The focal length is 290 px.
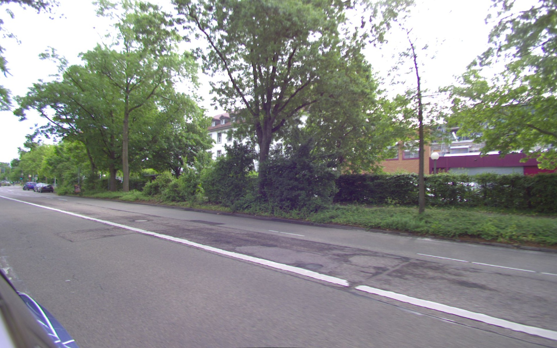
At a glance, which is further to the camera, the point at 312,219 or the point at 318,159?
the point at 318,159

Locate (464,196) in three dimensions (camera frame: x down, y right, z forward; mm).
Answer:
(1310, 10902, 16558)

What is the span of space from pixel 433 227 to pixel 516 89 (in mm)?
10292

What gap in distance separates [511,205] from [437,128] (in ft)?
29.7

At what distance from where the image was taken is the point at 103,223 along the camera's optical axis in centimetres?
937

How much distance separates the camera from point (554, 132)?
15479mm

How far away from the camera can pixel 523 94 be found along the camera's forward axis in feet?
46.1

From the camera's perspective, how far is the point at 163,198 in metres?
20.6

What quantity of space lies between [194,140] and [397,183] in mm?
24138

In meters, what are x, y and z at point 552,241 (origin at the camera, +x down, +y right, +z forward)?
(1.65, 6.89, 7.17)

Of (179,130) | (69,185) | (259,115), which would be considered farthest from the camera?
(69,185)

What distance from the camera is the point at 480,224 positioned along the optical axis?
329 inches

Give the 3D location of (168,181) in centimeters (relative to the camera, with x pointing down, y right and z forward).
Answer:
(64, -822, 2254)

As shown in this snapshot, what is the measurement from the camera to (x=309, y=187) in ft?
42.7

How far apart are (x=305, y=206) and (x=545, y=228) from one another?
8566mm

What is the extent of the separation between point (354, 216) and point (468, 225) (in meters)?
3.76

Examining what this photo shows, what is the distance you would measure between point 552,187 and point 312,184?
11.3 metres

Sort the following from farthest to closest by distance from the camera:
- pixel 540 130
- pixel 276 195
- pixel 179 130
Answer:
pixel 179 130 → pixel 540 130 → pixel 276 195

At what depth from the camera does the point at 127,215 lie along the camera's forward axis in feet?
39.0

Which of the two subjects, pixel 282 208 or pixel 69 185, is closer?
pixel 282 208

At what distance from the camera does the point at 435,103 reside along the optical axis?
34.3 feet

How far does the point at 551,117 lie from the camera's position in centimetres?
1347

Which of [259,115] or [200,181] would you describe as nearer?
[259,115]
